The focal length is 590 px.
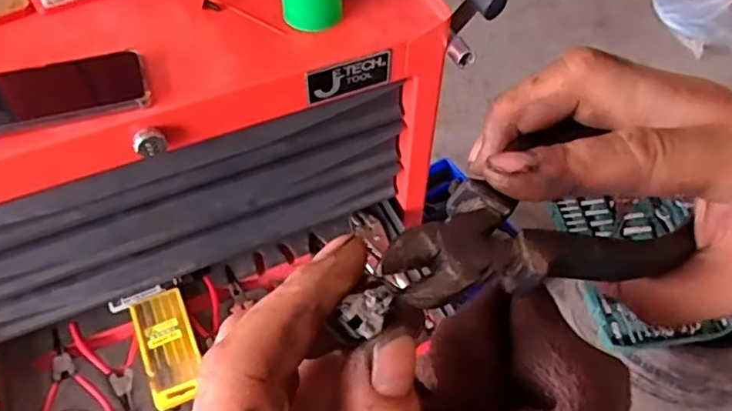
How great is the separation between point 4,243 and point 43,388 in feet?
0.76

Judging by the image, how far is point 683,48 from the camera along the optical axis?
230.9 cm

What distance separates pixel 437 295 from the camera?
0.496 ft

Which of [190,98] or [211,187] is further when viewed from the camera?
[211,187]

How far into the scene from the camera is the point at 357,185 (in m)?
0.83

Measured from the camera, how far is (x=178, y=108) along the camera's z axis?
1.942 feet

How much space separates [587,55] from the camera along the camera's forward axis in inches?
7.96

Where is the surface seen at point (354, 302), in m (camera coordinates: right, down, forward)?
(-0.003, 0.025, 0.149)

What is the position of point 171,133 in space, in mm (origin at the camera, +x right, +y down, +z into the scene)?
(-194, -71, 599)

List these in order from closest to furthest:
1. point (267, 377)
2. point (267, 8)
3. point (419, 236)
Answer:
point (267, 377), point (419, 236), point (267, 8)

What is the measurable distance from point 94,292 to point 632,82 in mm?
696

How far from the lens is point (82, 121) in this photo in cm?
55.9

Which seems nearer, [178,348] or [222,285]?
[178,348]

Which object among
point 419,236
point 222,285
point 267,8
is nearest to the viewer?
point 419,236

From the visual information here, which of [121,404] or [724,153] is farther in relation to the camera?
[121,404]

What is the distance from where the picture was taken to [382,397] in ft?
0.48

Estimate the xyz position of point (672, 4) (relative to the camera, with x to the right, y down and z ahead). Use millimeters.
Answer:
(1245, -817, 2388)

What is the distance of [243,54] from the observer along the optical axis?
0.62 m

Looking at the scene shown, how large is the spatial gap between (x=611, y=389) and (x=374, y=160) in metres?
0.65

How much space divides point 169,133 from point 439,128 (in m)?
1.50

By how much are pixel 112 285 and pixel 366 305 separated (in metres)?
0.67

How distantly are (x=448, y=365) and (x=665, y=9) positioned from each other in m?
2.65

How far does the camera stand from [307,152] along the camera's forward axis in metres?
0.74
